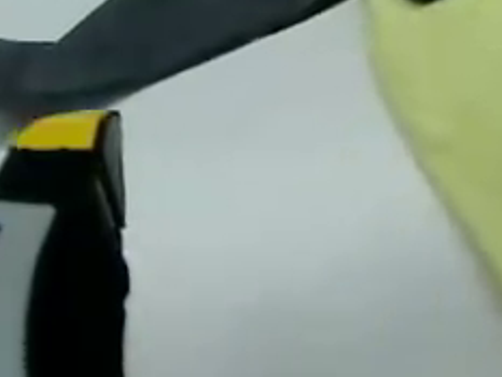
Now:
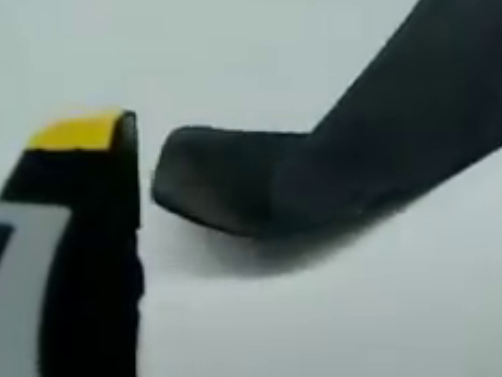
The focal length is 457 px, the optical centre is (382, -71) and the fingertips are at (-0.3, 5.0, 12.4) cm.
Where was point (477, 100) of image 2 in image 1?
[203, 19]
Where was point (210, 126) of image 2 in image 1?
[5, 39]
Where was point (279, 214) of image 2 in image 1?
[26, 94]
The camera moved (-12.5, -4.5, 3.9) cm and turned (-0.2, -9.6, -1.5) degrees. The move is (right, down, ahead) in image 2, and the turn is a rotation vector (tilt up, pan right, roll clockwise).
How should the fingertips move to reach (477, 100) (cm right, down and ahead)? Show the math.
In image 1: (203, 19)
Lens distortion: too large to triangulate
Depth by eye ≈ 24.9 cm
Right of the camera ≈ 5.5 cm
Down from the camera ≈ 9.9 cm
Offset = (right, down, depth) - fingertips = (5.5, 9.9, 24.9) - (-0.3, 5.0, 12.4) = (5.8, 4.9, 12.5) cm
If I closed now, would that point be between the fingertips? no
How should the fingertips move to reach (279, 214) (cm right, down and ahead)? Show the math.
In image 1: (26, 94)
Lens distortion: too large to triangulate
Depth by eye ≈ 18.3 cm
Right of the camera ≈ -4.9 cm
Down from the camera ≈ 13.6 cm
Offset = (right, down, depth) - fingertips = (-4.9, 13.6, 18.3) - (-0.3, 5.0, 12.4) = (-4.6, 8.6, 5.9) cm
If I closed now, would that point be between the fingertips? no
